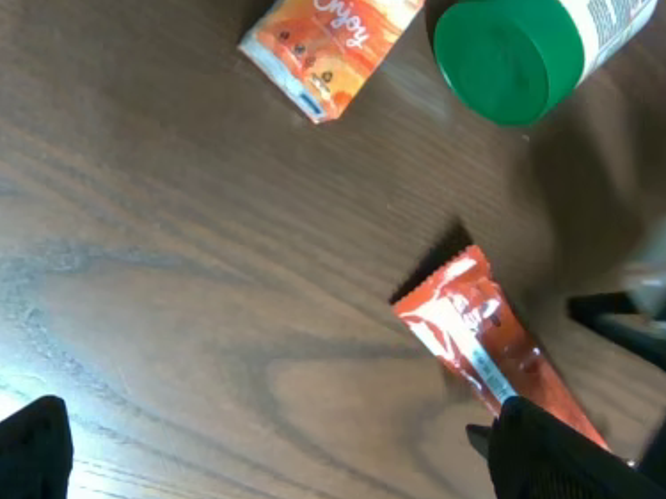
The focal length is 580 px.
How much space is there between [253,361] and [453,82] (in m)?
0.171

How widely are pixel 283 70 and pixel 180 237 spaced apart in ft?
0.280

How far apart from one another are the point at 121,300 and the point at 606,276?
0.280 m

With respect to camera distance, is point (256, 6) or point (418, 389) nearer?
point (256, 6)

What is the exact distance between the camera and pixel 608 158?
0.355 m

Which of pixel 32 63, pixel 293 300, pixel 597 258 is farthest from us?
pixel 597 258

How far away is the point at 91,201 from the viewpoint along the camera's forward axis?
0.233 meters

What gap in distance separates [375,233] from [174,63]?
12.6 centimetres

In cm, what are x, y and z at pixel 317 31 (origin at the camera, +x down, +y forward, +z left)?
(-9.1, 23.7, 0.7)

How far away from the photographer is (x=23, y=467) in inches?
3.04

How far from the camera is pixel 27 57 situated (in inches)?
8.55

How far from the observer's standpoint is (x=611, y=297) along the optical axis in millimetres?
296

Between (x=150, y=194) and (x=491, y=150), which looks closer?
(x=150, y=194)

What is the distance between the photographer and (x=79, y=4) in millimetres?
224

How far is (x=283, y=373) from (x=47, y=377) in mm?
106

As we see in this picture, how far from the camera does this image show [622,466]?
74 mm

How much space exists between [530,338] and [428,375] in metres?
0.063

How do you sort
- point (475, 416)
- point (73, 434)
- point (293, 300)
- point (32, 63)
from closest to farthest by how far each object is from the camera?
point (32, 63) → point (73, 434) → point (293, 300) → point (475, 416)

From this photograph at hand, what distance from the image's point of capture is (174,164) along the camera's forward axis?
0.247 m

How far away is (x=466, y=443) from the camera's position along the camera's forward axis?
32.7cm

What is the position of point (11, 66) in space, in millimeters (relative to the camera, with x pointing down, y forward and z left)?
(-73, 215, 128)

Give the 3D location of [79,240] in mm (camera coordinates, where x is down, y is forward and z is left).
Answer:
(-4, 232, 106)

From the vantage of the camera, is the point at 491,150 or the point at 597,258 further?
the point at 597,258
